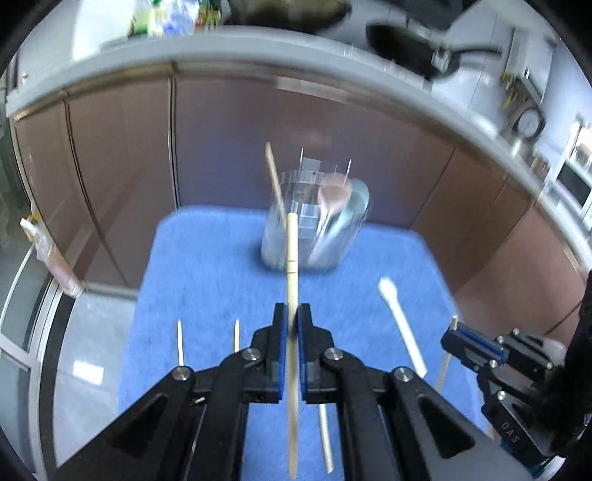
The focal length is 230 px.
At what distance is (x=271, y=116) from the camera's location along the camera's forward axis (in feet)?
1.039

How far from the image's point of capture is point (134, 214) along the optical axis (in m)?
0.418

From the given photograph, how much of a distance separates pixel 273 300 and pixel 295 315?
0.706ft

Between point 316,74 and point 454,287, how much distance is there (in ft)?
3.330

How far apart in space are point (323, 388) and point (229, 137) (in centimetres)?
37.4

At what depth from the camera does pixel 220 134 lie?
328 mm

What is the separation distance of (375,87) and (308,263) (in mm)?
312

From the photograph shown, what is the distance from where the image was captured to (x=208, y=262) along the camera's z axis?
0.348 meters

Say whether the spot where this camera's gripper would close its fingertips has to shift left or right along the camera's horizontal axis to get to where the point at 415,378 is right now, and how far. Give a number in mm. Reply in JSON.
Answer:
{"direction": "right", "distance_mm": 43}

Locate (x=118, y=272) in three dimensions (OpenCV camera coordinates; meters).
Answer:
(-0.547, 0.073, 0.558)

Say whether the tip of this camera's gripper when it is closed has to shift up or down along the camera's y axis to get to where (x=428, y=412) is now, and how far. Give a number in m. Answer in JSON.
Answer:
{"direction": "down", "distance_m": 0.018}

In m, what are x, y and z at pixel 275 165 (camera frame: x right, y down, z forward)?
(-0.031, -0.149, 0.385)

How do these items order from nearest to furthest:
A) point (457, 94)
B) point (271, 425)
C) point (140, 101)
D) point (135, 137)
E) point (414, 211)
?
point (271, 425), point (140, 101), point (135, 137), point (414, 211), point (457, 94)

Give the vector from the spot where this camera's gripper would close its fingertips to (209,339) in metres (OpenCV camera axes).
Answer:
(-0.109, 0.083, 0.134)

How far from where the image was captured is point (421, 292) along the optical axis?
395 millimetres

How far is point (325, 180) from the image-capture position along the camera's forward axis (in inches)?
12.37

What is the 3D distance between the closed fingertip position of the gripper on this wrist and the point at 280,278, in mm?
228

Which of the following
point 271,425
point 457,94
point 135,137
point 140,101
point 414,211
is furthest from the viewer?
point 457,94

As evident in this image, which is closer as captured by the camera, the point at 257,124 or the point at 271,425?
the point at 271,425

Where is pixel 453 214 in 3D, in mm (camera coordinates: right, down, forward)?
(445, -96, 511)

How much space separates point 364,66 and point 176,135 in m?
0.324

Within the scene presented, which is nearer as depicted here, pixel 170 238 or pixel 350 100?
pixel 350 100

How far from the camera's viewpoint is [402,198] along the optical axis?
463 mm

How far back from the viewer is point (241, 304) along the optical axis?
1.022ft

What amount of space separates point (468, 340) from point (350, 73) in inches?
14.34

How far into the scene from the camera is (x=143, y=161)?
13.16 inches

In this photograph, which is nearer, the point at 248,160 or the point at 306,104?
the point at 306,104
